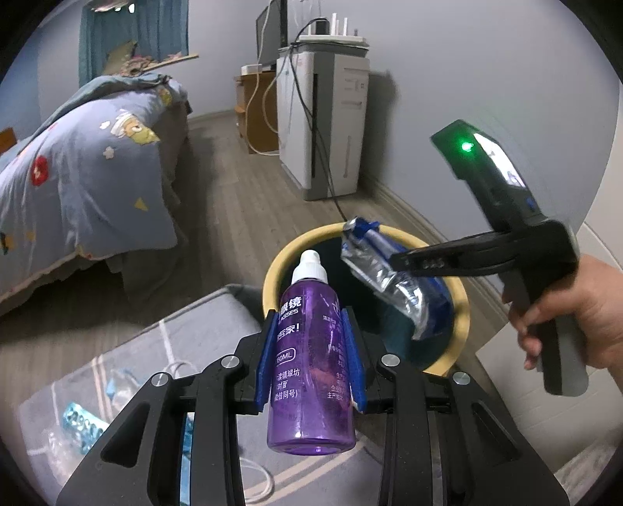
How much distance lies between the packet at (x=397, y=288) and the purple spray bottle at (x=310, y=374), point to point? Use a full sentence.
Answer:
The distance separating the packet at (x=397, y=288) and the purple spray bottle at (x=310, y=374) is roughly 17.1 centimetres.
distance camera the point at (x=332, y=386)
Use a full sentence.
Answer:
The point at (x=332, y=386) has a depth from the camera of 7.7 centimetres.
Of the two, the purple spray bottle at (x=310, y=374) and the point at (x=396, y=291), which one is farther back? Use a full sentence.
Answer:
In this photo, of the purple spray bottle at (x=310, y=374) and the point at (x=396, y=291), the more distant one is the point at (x=396, y=291).
